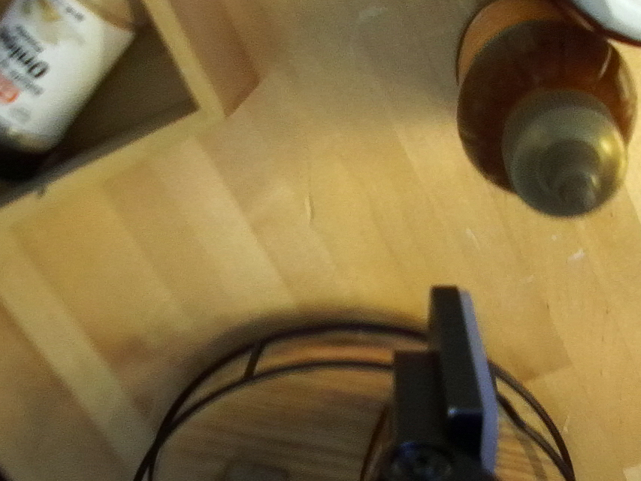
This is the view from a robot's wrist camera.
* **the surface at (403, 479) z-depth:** 4.0 in
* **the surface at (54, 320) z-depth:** 16.8 in
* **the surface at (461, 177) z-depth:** 14.4 in
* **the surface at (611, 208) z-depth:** 14.3 in
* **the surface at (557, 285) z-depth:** 15.0 in
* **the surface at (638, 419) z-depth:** 16.0 in
